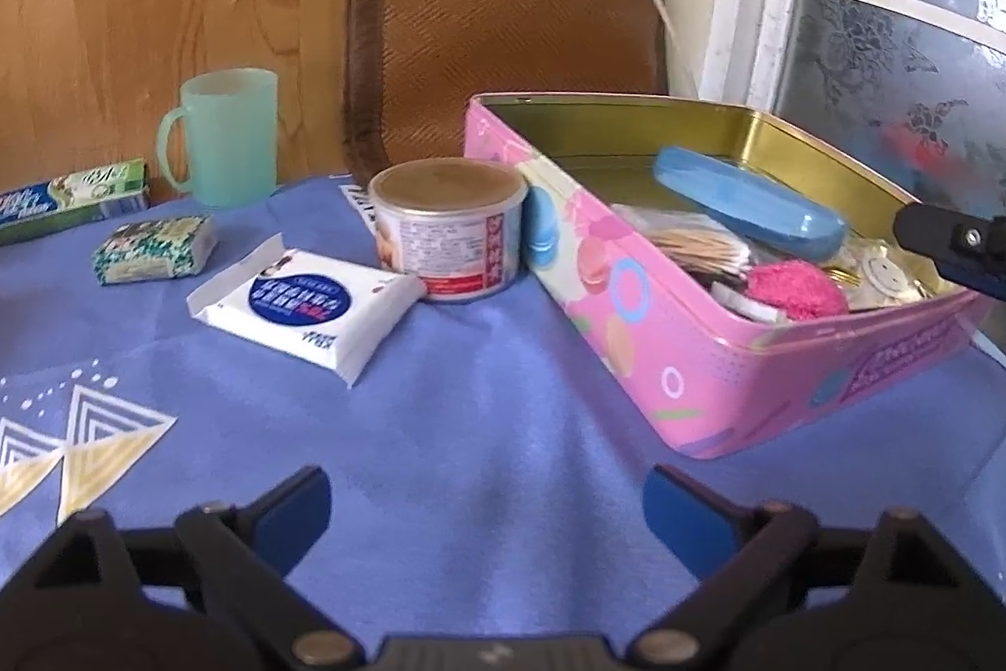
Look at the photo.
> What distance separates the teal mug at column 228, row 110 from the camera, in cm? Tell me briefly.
About 37.3 centimeters.
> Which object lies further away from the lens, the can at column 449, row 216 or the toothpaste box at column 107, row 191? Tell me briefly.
The toothpaste box, I'd say.
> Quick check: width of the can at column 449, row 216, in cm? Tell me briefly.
Close to 7.7 centimeters.
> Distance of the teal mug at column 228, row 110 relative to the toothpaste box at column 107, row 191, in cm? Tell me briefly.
It's about 13.3 centimeters.
